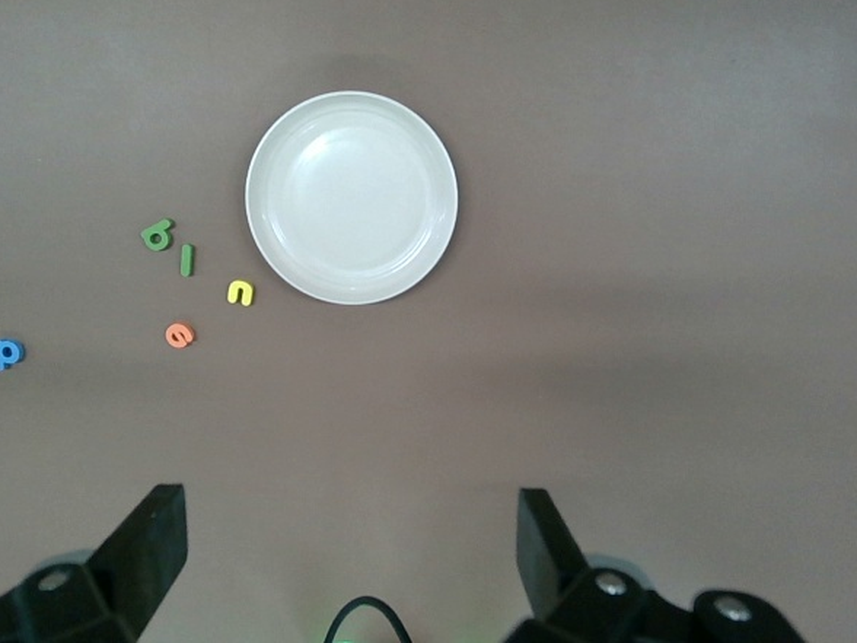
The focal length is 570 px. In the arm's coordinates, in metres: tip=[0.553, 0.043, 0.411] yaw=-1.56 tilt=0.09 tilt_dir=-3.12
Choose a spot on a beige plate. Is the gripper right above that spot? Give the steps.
Beige plate: at (353, 197)
Spot straight below the gripper: (378, 270)
Offset right in the image ≈ -0.024 m
Offset up in the image ≈ 0.072 m
Image right, in the arm's axes = (cos(yaw), sin(yaw)) = (cos(-1.56), sin(-1.56)) = (0.011, -1.000)
Image up, in the arm's axes = (-sin(yaw), cos(yaw)) = (1.000, 0.011)
Move = offset right · image right + offset up · image up = -0.024 · (0.011, -1.000) + 0.072 · (1.000, 0.011) = (0.072, 0.025) m
Target = tip + move = (0.553, 0.043) + (0.072, 0.025) = (0.625, 0.068) m
Length of the move = √(0.072² + 0.025²) = 0.076 m
Lined up (within 0.02 m)? 0.076 ≥ 0.02, so no
